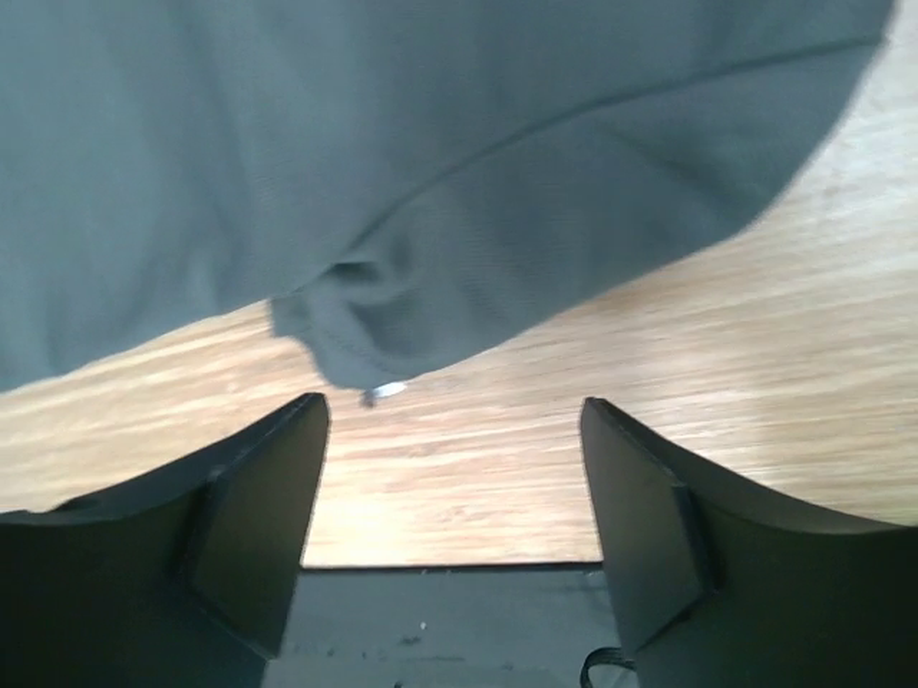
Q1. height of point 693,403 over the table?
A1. 0.0 in

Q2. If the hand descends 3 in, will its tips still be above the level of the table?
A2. No

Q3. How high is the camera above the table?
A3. 6.5 in

